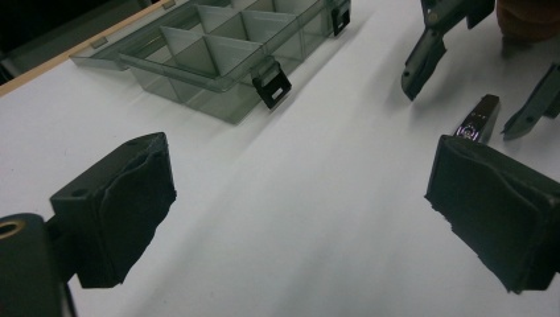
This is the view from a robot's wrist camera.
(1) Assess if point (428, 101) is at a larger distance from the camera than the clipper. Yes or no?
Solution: Yes
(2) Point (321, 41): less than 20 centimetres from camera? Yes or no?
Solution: No
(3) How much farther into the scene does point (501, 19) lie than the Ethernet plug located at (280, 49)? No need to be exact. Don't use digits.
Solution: Not in the image
